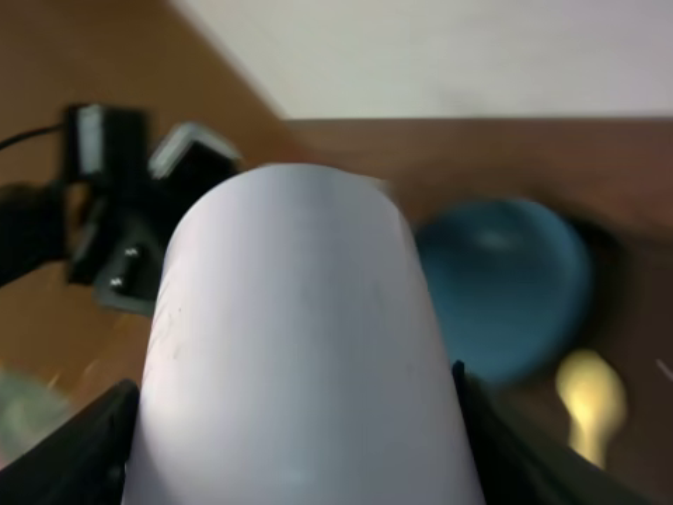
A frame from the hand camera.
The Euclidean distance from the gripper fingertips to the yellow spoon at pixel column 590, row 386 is 33 cm.
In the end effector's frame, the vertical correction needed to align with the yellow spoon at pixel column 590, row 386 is 16 cm down.
